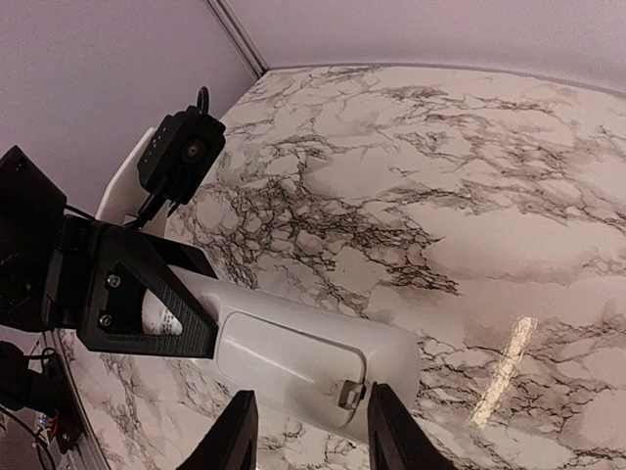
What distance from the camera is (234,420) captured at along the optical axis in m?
0.074

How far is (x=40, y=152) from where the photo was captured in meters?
0.468

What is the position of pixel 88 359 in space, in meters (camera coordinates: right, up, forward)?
(-0.335, -0.196, 0.422)

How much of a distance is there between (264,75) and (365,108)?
1.106ft

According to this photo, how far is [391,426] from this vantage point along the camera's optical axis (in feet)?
0.237

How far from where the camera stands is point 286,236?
0.380m

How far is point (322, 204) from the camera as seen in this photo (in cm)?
38.3

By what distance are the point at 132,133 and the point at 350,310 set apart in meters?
0.556

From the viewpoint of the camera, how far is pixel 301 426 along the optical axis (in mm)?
250

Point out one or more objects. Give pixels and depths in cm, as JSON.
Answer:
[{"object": "battery cover", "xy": [290, 357], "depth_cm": 11.2}, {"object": "small latch", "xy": [352, 394], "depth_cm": 10.0}]

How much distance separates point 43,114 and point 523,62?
777mm

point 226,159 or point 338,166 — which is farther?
point 226,159

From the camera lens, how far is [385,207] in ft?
1.117

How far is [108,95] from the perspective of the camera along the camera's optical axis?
0.532 meters

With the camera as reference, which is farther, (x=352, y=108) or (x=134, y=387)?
(x=352, y=108)

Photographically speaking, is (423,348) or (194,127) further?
(423,348)

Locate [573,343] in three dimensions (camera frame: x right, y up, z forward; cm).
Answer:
(20.1, -8.3, 18.7)

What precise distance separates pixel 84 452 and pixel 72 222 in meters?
0.392
